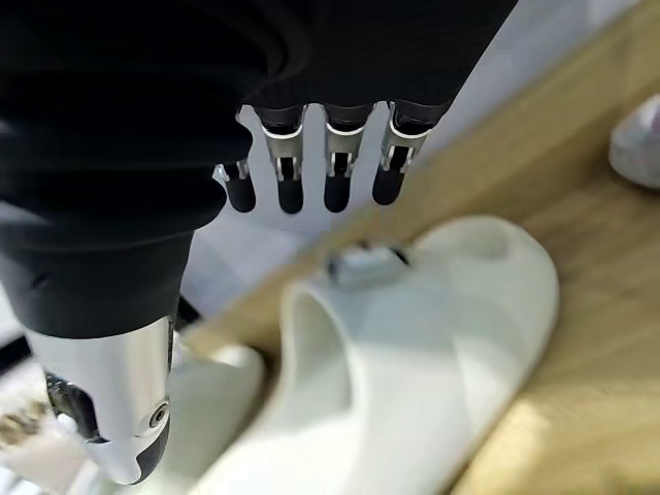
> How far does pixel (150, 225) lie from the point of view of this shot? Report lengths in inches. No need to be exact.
Roughly 2 in.
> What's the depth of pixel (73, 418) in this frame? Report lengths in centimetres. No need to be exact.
Roughly 8 cm.
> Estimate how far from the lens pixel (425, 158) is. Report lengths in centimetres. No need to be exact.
Roughly 32 cm.
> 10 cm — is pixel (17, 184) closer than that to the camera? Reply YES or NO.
YES.
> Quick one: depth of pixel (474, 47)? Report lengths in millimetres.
Roughly 68 mm.
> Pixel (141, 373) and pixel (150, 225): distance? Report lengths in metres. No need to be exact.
Roughly 0.04 m.
